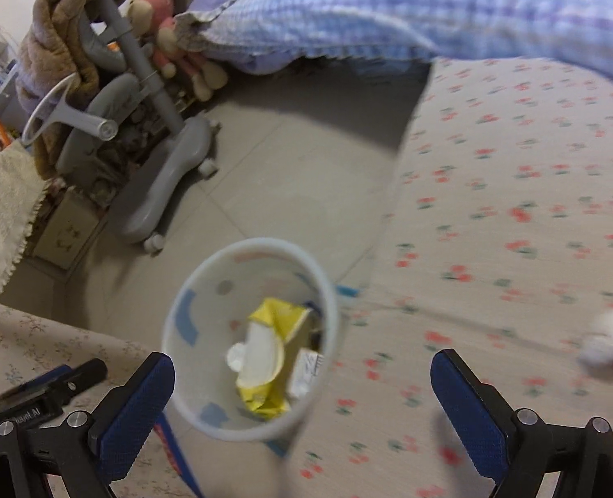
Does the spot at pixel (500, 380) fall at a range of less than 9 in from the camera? Yes.
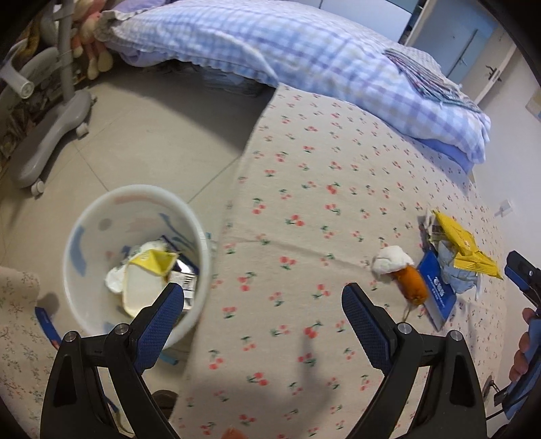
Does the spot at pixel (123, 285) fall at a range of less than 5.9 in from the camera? No.
